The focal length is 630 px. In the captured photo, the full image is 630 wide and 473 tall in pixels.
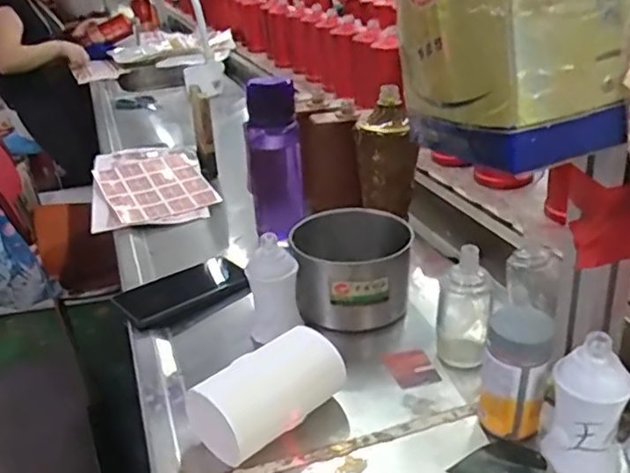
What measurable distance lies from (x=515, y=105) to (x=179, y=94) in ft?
5.179

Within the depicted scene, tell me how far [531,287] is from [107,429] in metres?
1.135

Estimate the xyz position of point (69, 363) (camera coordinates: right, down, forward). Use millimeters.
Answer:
(-635, 329, 1611)

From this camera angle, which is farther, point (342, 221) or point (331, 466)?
point (342, 221)

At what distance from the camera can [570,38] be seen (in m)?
0.369

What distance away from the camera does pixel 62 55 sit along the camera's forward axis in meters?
2.042

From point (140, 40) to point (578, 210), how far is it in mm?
2360

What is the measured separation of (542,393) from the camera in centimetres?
53.2

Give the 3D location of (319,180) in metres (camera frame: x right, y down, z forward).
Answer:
(0.007, -0.089, 1.003)

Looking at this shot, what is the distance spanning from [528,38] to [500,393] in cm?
29.7

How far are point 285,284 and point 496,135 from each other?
33.9 centimetres

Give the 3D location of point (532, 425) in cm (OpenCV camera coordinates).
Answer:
(18.5, 16.1, 53.9)

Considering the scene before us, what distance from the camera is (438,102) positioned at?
0.421m

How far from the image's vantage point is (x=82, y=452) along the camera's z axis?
4.492 feet

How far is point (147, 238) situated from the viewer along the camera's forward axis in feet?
3.192

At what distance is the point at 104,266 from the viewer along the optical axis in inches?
50.94

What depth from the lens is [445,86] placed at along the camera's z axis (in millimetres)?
409

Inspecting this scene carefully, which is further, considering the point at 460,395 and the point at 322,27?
the point at 322,27

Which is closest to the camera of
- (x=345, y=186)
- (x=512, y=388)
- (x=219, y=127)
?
(x=512, y=388)

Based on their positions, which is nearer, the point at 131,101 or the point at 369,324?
the point at 369,324

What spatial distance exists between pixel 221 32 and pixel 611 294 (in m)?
2.056

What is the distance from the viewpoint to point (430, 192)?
944 mm

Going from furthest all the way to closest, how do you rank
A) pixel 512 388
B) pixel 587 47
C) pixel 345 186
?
1. pixel 345 186
2. pixel 512 388
3. pixel 587 47
